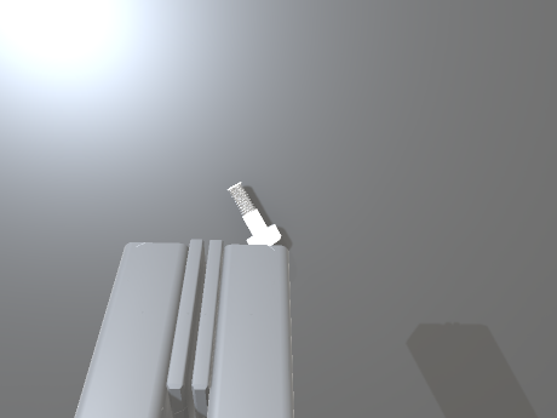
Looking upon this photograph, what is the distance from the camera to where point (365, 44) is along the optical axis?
0.799 feet

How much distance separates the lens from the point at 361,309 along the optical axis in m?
0.254

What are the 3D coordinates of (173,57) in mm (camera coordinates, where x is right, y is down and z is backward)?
(-49, -71, -246)

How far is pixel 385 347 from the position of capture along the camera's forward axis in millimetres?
256

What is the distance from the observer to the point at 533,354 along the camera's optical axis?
0.833 ft

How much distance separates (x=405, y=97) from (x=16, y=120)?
18.6cm

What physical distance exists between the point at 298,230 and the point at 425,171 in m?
0.065

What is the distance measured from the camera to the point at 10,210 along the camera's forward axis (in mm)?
255

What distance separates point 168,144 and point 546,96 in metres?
0.175

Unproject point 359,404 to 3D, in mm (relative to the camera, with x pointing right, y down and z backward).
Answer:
(40, 97, -258)

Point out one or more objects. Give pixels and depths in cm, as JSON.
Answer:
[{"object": "bolt", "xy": [254, 219], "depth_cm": 24.0}]

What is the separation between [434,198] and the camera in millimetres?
249

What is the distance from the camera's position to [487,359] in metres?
0.255

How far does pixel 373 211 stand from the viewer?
0.820ft
